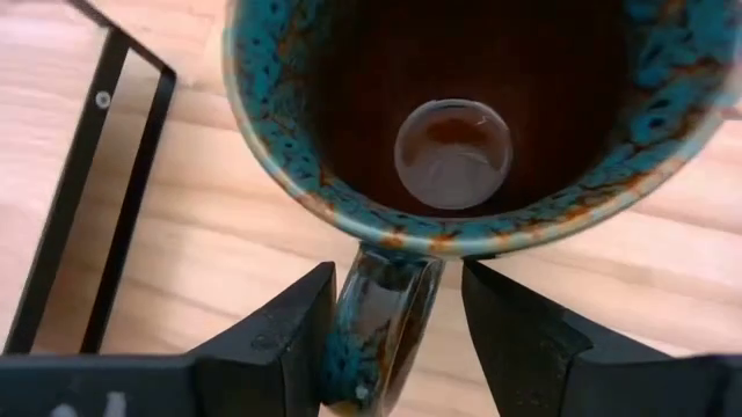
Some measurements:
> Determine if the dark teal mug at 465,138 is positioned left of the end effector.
no
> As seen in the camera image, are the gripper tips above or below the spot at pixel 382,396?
above
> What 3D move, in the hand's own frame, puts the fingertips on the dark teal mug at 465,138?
right: 0.028 metres / up: 0.030 metres / forward: 0.055 metres
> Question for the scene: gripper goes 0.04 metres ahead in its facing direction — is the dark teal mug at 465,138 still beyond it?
yes
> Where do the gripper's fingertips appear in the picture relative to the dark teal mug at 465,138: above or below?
below
